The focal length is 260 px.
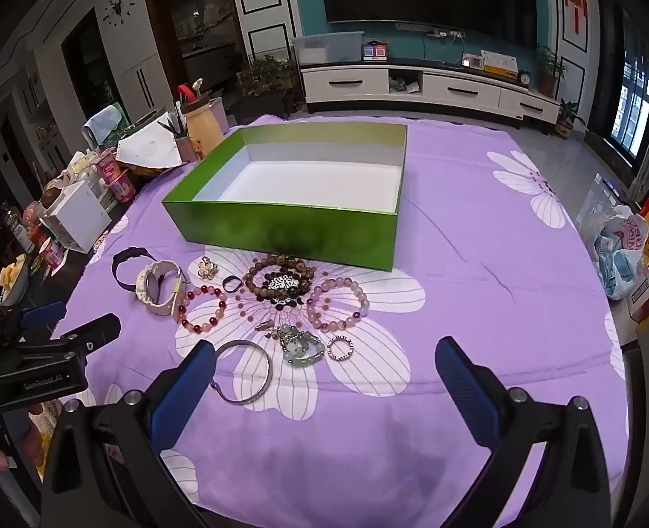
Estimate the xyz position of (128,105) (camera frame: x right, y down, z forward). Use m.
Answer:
(-2.238, -1.807, 1.939)

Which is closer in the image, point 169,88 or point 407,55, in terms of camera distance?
point 407,55

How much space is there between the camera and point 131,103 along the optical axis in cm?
192.7

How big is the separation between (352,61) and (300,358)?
1.89m

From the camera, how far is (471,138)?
1.407 feet

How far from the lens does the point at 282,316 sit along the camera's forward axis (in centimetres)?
24.0

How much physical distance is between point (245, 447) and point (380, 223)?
0.21 m

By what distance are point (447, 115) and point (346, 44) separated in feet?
2.89

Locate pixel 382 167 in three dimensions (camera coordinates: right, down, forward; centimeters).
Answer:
(8.8, -14.7, 37.3)

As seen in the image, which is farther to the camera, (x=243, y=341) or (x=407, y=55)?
(x=407, y=55)

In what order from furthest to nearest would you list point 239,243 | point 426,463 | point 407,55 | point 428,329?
1. point 407,55
2. point 239,243
3. point 428,329
4. point 426,463

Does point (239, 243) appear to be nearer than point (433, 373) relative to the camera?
No

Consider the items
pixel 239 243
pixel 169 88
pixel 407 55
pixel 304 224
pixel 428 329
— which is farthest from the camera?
pixel 169 88

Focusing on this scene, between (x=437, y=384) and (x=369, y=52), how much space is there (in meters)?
1.97

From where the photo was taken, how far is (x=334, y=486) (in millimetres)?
140

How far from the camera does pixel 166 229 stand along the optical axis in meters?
0.35

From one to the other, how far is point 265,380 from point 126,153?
1.818ft

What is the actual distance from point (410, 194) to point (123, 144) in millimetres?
634

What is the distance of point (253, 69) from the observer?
5.050 feet

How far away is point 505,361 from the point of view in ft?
0.58

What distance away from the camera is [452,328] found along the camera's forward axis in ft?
0.68

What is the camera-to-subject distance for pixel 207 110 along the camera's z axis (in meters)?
0.42

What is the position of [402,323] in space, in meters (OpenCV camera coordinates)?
(0.069, 0.052, 0.220)
